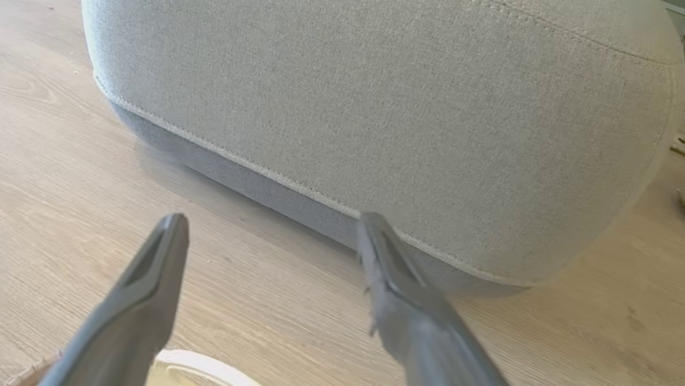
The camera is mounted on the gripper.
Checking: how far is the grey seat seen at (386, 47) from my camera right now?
about 34 centimeters
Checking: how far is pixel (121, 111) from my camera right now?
about 49 centimeters
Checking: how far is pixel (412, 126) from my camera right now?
about 36 centimeters
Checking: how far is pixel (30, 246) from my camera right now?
about 44 centimeters
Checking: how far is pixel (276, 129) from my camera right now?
about 41 centimeters
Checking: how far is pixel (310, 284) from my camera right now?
about 51 centimeters
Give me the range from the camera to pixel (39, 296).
about 40 centimeters
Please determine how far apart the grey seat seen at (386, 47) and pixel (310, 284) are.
about 29 centimeters
